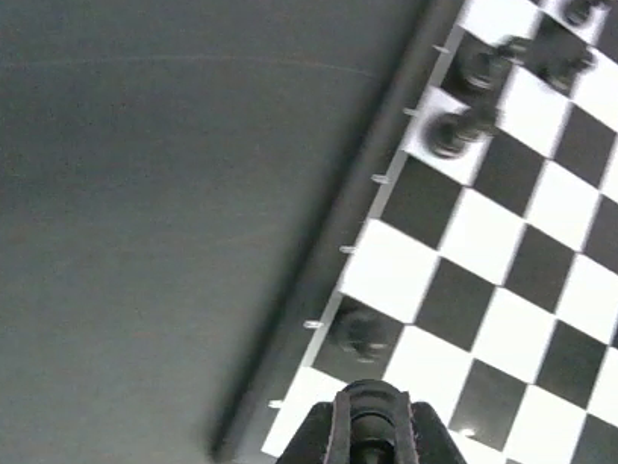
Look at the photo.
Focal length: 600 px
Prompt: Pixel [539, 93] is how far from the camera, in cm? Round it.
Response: 26 cm

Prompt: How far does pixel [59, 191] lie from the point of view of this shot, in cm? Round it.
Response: 22 cm

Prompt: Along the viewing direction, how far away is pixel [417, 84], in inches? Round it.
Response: 10 in

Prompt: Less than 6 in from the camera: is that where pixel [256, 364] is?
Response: No

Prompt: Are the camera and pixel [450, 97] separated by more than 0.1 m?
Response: Yes

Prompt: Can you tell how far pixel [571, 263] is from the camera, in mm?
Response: 255 mm

